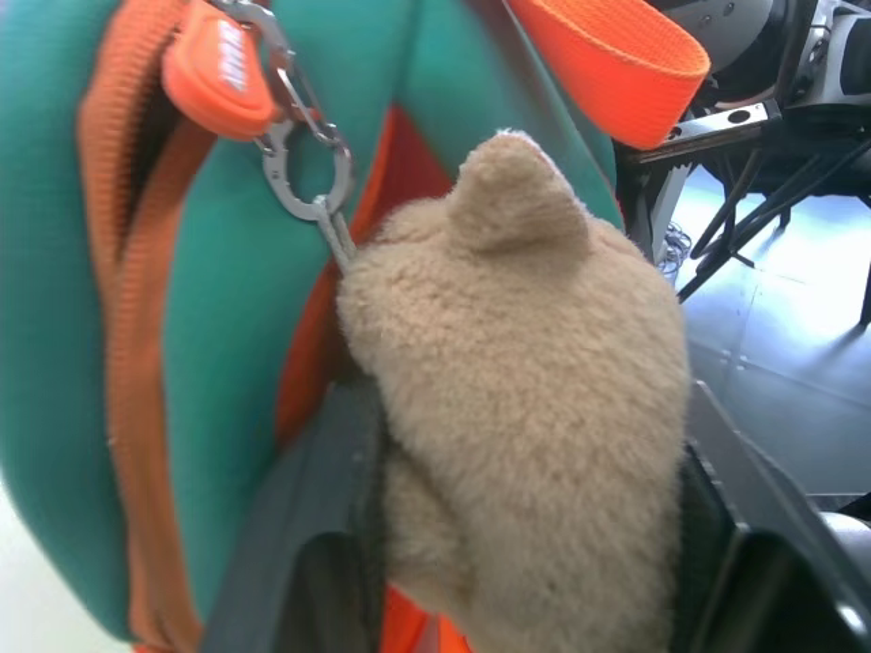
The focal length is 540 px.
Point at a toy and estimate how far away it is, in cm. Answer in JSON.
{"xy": [531, 408], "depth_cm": 6.7}
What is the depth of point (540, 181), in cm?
6.9
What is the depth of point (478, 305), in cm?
7.3
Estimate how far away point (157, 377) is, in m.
0.075
